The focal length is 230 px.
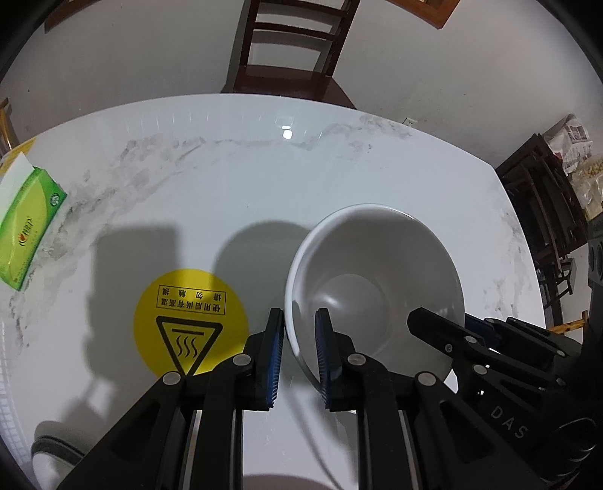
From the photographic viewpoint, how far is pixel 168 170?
20.8 cm

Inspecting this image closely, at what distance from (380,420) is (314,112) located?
363mm

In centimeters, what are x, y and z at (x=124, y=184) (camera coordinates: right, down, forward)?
(-19.0, -7.8, 18.9)

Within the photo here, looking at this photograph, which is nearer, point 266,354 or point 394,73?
point 266,354

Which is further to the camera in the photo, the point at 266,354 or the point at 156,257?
the point at 156,257

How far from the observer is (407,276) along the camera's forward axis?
6.10 inches

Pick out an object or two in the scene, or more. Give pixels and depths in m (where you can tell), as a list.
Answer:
- round yellow warning sticker [190, 320]: 0.164 m
- green tissue box [26, 241]
- white bowl [373, 287]: 0.170 m
- dark wooden chair [290, 49]
- marble table [226, 181]: 0.219 m

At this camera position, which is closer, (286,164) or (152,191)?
(152,191)

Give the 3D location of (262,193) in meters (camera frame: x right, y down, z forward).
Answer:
(-0.038, -0.062, 0.223)

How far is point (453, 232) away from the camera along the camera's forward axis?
280mm

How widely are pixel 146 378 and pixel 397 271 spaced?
0.702ft

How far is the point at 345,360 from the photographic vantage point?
3.09 inches

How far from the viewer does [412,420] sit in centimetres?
5.8

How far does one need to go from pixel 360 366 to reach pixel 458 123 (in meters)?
1.546

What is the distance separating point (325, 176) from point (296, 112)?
12.9 cm

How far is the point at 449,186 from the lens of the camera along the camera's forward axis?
0.323 m

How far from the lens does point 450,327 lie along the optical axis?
0.106 metres

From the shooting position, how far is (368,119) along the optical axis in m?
0.332
